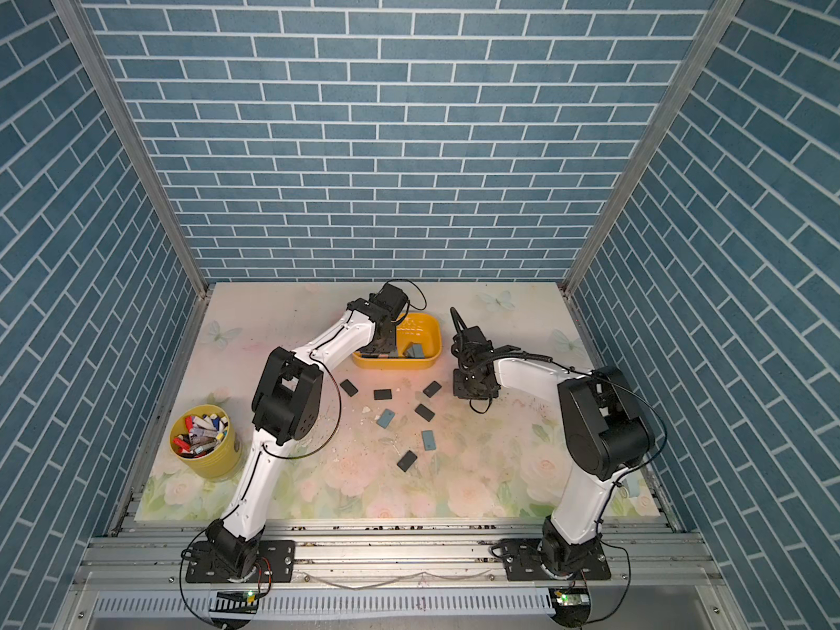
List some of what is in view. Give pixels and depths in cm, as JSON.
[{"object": "black eraser", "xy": [404, 463], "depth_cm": 87.4}, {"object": "yellow cup of pens", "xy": [202, 438], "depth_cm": 80.7}, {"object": "teal eraser", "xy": [429, 444], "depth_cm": 90.1}, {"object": "black eraser", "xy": [434, 387], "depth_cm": 100.0}]
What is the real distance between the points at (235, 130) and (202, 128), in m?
0.07
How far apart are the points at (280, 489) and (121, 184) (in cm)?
76.6
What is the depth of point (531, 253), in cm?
117.3
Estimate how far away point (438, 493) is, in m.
0.84
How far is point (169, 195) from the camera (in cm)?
101.6
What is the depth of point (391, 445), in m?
0.91
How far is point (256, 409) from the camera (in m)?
0.62
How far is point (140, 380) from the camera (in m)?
0.95
